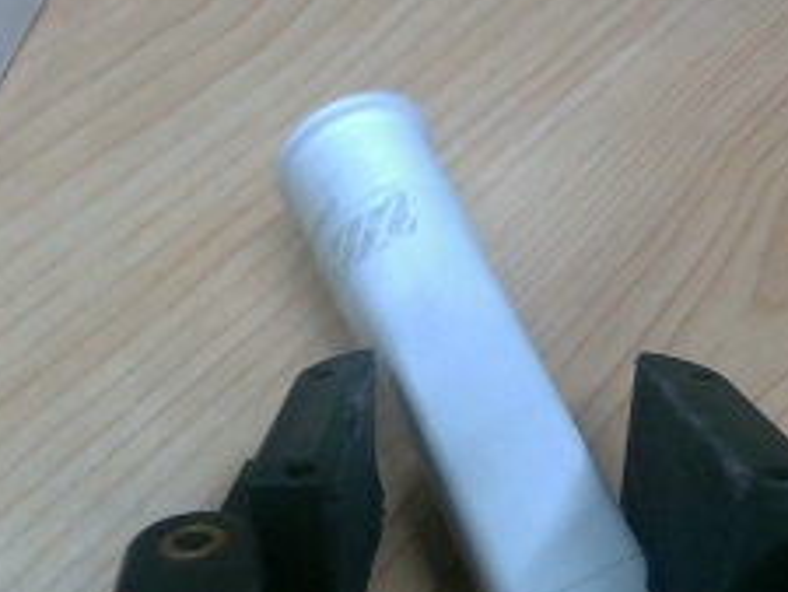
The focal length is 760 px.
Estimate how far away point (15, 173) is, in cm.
14.3
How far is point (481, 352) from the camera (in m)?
0.091
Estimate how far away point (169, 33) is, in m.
0.157
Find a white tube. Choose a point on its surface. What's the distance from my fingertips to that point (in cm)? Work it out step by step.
Where the fingertips would meet: pixel (499, 443), depth ≈ 11.4 cm
White tube: pixel (464, 394), depth ≈ 9.0 cm
Ahead = object depth - fingertip depth = 9.0 - 11.4 = -2.4 cm
Right of the fingertips ≈ -0.6 cm
Down from the fingertips ≈ -0.7 cm
Total distance = sqrt(ahead^2 + right^2 + down^2) = sqrt((-2.4)^2 + (-0.6)^2 + (-0.7)^2) = 2.6 cm
